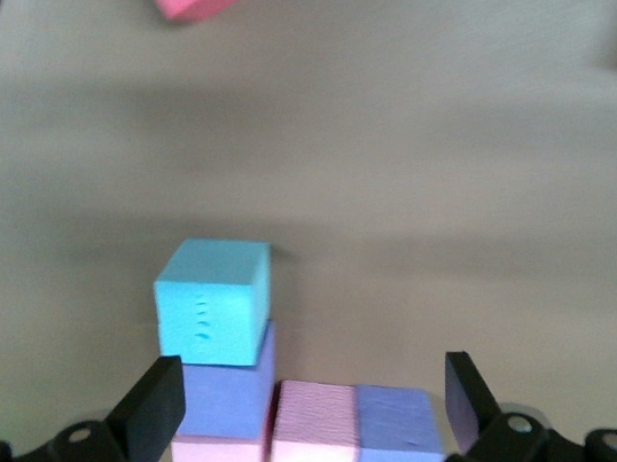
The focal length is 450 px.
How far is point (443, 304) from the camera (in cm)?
34.1
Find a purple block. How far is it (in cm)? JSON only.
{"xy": [226, 398], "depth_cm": 29.5}
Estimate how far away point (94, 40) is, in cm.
27.6
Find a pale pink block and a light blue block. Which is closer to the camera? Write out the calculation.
Pale pink block: at (315, 431), depth ≈ 31.9 cm
Light blue block: at (211, 289), depth ≈ 26.5 cm
Compare the depths: 26.5 < 31.9
Closer: light blue block
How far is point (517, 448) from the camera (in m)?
0.095
